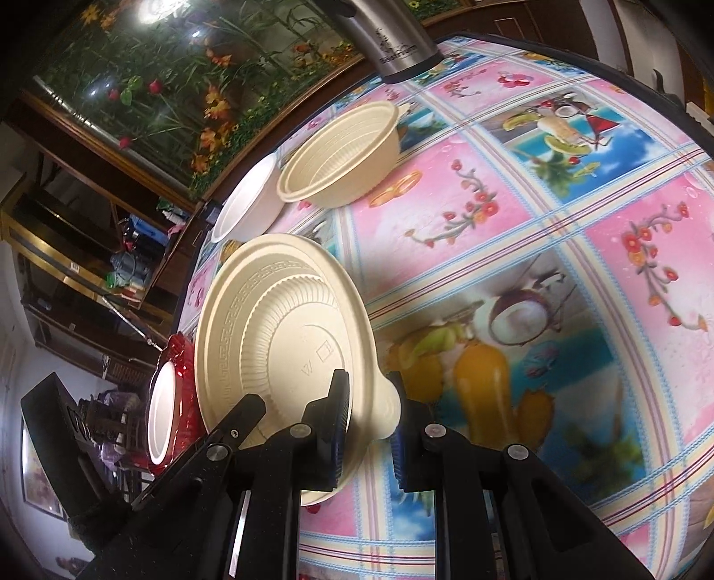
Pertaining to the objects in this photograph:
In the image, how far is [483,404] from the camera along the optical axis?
114 mm

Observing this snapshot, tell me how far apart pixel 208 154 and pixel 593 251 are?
154.7 centimetres

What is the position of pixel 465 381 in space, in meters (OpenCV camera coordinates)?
(0.049, 0.036, 0.125)

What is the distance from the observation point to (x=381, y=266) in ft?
0.637

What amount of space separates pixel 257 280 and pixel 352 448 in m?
0.127

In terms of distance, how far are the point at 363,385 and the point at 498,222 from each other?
0.421ft

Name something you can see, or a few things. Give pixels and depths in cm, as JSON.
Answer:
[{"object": "floral tablecloth", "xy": [536, 223], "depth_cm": 13.3}]

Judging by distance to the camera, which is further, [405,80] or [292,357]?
[405,80]

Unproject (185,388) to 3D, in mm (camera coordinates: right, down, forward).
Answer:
(-191, 87, 240)

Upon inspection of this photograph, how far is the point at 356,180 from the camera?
0.208 meters

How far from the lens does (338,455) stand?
7.7cm

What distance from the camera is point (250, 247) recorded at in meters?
0.151

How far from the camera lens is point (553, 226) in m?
0.126

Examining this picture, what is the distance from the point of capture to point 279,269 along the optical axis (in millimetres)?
167

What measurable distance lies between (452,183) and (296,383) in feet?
0.595

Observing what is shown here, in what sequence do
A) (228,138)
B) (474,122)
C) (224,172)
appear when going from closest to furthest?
(474,122) < (228,138) < (224,172)

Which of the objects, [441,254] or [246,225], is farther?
[246,225]

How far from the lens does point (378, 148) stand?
18.8 centimetres
